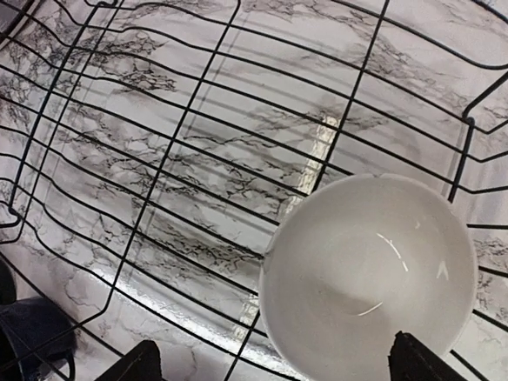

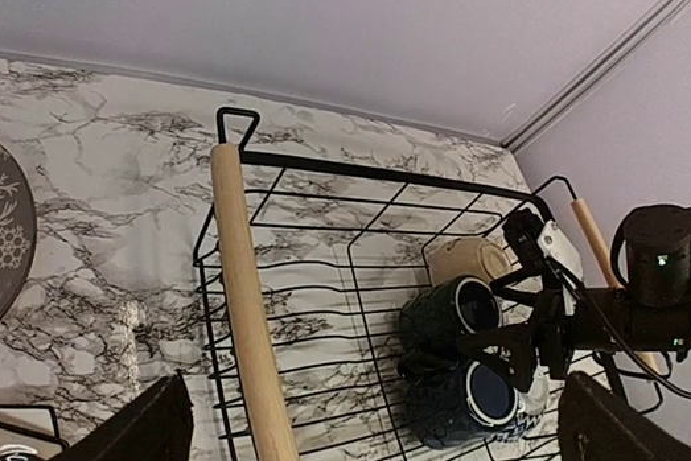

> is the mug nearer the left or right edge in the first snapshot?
left
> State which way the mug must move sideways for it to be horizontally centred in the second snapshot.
left
